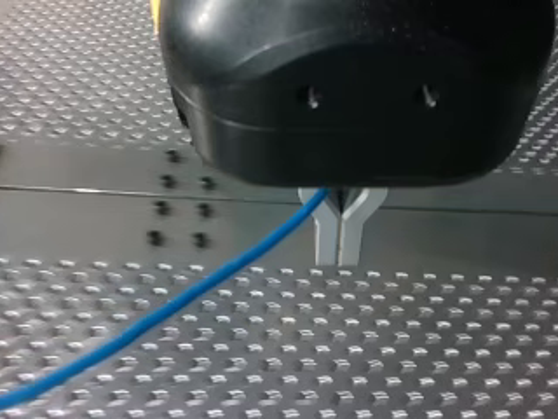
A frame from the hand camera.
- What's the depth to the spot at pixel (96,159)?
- 41.9 cm
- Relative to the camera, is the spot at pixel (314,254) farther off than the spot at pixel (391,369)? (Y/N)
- Y
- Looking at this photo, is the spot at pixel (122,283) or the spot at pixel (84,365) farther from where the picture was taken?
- The spot at pixel (122,283)
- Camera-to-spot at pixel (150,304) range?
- 32.5 cm
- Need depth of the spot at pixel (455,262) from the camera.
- 37.3 cm
